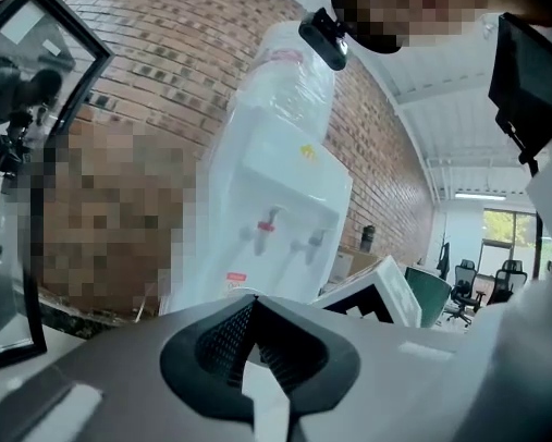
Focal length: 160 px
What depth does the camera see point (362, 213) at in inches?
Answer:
45.4 inches
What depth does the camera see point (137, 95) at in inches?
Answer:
14.3 inches
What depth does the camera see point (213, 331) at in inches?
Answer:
2.5 inches
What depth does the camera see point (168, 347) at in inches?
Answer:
1.8 inches
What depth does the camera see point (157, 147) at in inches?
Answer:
17.3 inches
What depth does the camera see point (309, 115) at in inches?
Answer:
12.7 inches
